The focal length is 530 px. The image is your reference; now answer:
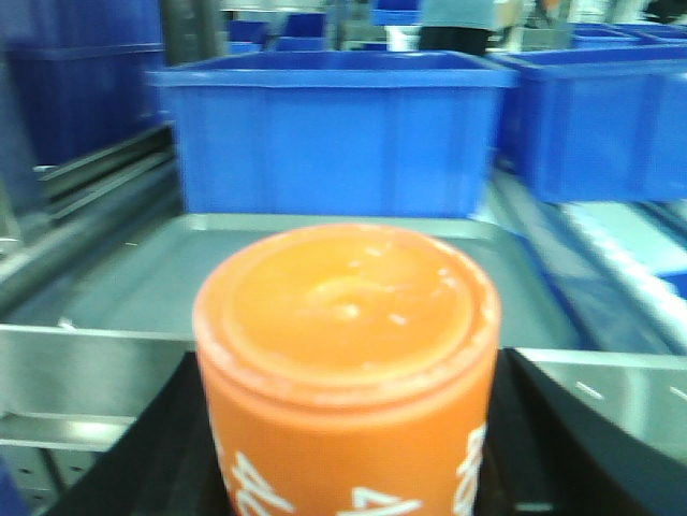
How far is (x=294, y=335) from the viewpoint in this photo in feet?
0.24

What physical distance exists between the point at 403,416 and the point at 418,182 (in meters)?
0.50

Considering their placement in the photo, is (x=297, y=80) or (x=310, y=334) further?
(x=297, y=80)

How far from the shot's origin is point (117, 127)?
947mm

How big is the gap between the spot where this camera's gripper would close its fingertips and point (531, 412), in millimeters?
41

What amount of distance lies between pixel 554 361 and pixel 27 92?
2.686 ft

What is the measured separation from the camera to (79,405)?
346mm

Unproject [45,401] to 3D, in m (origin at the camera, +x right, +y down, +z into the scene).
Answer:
(-0.193, 0.104, 0.348)

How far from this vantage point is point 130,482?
7.9cm

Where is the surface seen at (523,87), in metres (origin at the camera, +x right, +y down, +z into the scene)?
(0.229, -0.195, 0.678)

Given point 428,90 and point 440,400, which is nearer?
point 440,400

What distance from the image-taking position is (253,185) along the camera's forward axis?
1.887 feet

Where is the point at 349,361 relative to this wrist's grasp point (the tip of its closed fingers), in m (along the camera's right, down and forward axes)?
(0.001, -0.014, -0.051)

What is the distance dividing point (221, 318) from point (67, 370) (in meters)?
0.32

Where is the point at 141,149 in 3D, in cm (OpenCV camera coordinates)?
(-34.0, -15.3, 89.7)

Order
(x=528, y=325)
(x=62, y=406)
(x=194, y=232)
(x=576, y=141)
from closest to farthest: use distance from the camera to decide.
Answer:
(x=62, y=406)
(x=528, y=325)
(x=194, y=232)
(x=576, y=141)

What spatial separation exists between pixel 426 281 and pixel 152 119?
108.4cm

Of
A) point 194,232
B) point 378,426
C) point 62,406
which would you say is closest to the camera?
point 378,426

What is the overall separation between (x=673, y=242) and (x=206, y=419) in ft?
2.10

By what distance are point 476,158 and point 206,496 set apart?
0.50 m

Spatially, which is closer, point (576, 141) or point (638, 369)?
point (638, 369)

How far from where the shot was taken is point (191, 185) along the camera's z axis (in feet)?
1.91

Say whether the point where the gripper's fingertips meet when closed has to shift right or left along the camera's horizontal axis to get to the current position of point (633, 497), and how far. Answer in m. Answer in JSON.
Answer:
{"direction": "right", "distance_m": 0.039}

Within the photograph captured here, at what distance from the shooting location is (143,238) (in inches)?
22.91

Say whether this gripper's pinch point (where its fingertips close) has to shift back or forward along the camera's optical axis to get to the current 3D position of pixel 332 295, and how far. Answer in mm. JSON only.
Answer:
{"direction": "back", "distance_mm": 39}

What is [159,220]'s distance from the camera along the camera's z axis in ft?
2.05

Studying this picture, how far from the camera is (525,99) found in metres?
0.68
